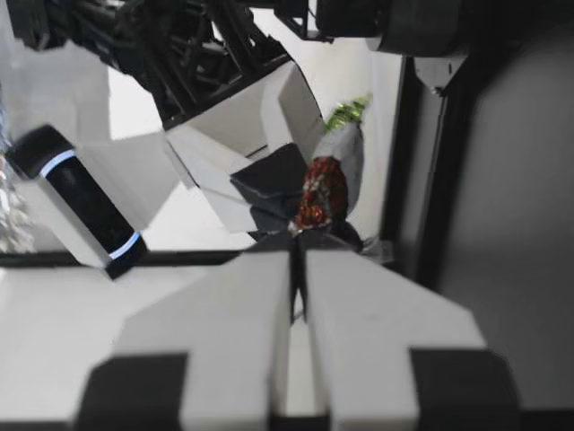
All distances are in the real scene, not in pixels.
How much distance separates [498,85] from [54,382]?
2.496 feet

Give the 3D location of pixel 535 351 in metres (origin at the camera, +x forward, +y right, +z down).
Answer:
(0.476, 0.192, 0.116)

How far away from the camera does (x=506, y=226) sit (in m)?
0.527

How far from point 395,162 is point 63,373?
23.89 inches

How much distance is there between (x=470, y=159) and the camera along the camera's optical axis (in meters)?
0.604

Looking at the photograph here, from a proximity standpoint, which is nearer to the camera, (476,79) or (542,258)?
(542,258)

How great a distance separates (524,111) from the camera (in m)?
0.490

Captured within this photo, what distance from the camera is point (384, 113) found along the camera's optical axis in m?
0.951

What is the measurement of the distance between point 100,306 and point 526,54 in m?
0.808

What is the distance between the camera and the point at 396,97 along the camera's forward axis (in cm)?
81.4

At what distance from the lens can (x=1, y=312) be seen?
0.984 m

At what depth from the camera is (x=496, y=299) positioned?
1.799 ft

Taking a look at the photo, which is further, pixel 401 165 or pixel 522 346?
pixel 401 165

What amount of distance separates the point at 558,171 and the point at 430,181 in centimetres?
23.8

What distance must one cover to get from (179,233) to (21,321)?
0.307 m

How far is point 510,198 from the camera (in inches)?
20.30

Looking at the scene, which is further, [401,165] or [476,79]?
[401,165]

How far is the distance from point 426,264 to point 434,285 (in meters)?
0.028

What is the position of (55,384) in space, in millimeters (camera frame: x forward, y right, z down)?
(873, -381, 264)

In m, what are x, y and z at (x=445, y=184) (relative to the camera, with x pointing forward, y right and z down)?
(0.669, 0.164, -0.033)

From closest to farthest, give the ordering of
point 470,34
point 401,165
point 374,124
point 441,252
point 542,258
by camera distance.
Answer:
1. point 542,258
2. point 470,34
3. point 441,252
4. point 401,165
5. point 374,124

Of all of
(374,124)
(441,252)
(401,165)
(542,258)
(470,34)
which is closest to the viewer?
(542,258)

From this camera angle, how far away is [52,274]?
1.062 metres
